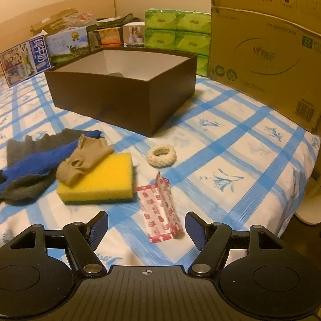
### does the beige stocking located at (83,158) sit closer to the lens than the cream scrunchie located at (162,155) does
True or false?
true

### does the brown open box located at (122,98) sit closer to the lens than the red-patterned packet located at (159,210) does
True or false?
false

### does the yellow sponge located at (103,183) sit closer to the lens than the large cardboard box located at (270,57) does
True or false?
true

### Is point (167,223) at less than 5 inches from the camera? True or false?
false

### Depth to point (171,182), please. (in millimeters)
282 millimeters

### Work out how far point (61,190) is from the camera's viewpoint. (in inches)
9.1 inches

